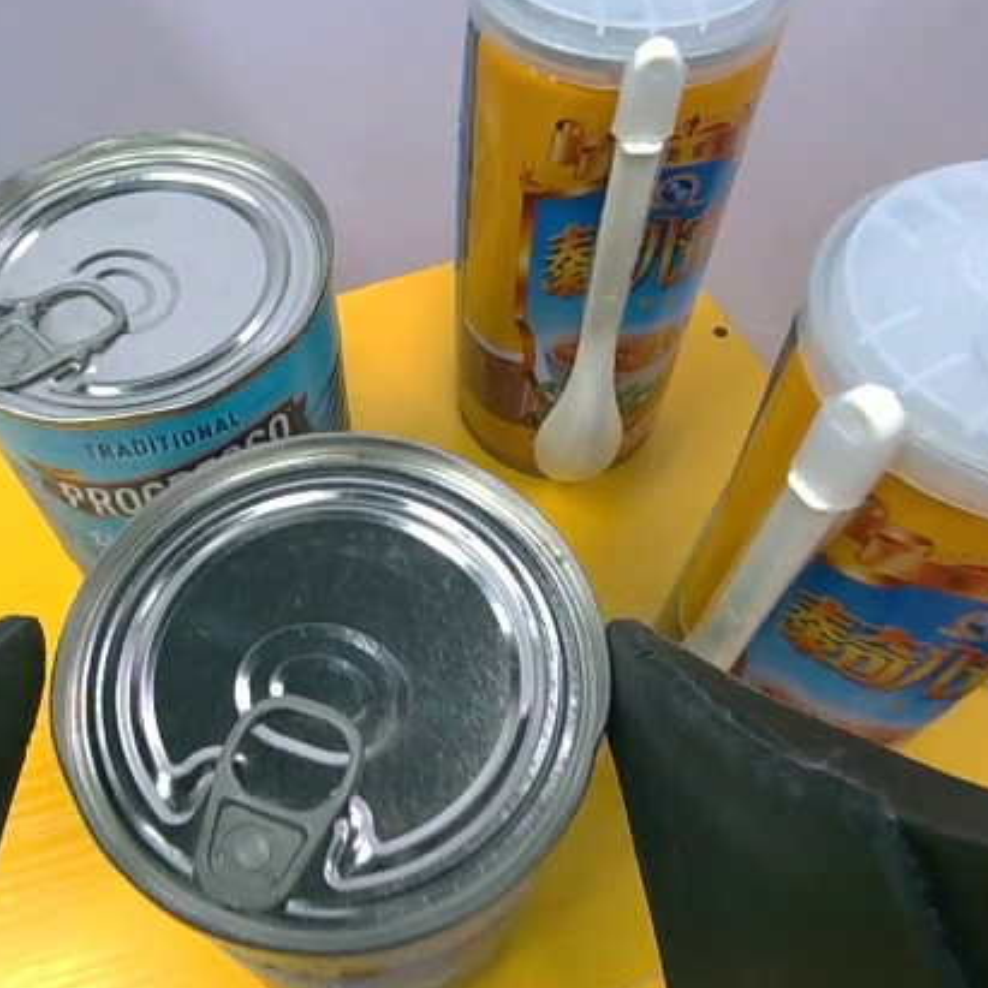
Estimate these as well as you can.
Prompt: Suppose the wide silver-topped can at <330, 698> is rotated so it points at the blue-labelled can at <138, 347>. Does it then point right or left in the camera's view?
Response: left

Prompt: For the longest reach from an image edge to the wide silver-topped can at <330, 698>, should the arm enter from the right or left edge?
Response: right

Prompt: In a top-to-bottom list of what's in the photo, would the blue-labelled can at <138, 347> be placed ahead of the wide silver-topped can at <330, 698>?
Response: yes

